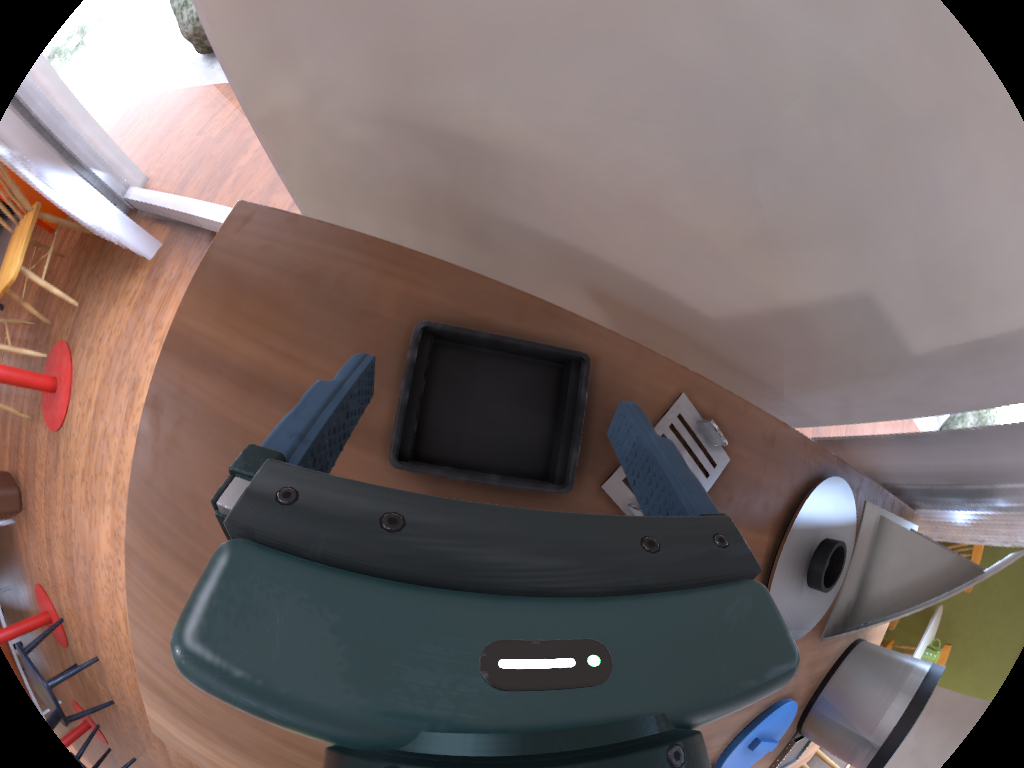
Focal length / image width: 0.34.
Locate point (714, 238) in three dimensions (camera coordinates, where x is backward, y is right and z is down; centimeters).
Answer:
(-28.9, 20.5, -14.7)

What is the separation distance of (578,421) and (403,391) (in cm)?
9.5

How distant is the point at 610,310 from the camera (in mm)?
529

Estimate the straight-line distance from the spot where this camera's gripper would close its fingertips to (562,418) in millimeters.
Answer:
56

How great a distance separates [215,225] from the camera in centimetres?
77.6

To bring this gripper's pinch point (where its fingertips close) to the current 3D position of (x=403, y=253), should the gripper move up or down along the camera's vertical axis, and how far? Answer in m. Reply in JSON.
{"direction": "up", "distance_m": 0.091}

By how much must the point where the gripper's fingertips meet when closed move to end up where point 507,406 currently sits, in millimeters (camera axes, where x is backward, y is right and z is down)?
(-49, 3, 7)

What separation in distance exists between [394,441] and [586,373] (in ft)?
0.360

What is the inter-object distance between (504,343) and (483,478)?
0.073 metres

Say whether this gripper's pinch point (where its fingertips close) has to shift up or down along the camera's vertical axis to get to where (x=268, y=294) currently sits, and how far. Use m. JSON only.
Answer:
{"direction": "up", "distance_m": 0.066}

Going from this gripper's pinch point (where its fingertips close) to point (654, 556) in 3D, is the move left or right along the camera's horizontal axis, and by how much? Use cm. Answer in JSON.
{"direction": "right", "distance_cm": 3.4}

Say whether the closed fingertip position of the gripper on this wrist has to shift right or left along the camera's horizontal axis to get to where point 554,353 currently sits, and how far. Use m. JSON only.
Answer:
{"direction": "right", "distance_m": 0.030}

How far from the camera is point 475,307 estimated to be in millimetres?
210

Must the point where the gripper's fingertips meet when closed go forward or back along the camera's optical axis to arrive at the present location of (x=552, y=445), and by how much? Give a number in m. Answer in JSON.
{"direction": "forward", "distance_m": 0.050}

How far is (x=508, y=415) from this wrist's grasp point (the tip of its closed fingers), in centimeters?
5.0

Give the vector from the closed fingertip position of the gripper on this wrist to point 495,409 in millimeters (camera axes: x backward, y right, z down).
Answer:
(-47, -4, 9)

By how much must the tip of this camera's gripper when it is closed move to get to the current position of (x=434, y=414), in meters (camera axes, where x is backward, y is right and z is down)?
(-0.041, -0.038, 0.011)

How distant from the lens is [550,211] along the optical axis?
1.166 feet

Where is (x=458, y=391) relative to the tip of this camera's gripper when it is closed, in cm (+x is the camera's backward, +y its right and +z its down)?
(-4.5, -2.5, -0.2)

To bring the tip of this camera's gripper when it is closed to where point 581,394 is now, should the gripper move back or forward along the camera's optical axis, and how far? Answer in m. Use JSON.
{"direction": "forward", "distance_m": 0.037}
